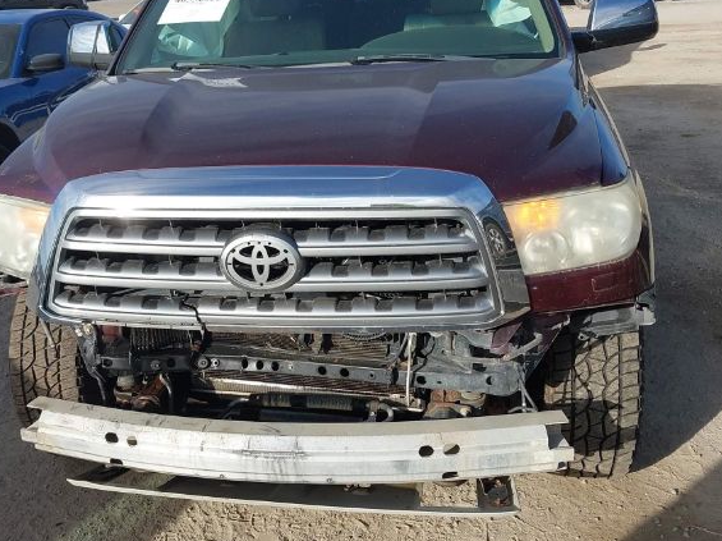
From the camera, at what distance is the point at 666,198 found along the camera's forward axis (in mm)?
5768

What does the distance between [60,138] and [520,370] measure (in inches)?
61.8

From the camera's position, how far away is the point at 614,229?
206cm

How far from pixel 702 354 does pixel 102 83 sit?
2.94 metres

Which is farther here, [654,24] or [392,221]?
[654,24]

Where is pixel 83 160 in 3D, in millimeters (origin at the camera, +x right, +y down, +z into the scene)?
(-803, -318, 2157)

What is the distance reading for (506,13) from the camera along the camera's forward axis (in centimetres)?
314

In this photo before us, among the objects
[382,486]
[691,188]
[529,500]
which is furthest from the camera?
[691,188]

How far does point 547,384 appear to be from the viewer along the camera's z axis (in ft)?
8.36

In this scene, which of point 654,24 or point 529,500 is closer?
point 529,500

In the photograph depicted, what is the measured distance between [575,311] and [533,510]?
951 mm

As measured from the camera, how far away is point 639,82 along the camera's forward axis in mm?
10518

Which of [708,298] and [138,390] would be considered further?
[708,298]

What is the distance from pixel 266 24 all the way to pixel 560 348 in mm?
1796

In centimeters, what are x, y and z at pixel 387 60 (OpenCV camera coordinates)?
(10, -79, 283)

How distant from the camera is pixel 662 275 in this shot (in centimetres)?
452

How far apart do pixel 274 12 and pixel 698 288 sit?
2799mm

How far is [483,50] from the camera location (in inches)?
115

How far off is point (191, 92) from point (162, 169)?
660mm

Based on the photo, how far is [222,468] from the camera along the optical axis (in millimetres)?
2073

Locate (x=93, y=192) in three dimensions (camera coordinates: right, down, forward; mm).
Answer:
(-719, -210, 2014)

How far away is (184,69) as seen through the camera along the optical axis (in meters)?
2.97

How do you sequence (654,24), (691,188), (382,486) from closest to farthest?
1. (382,486)
2. (654,24)
3. (691,188)
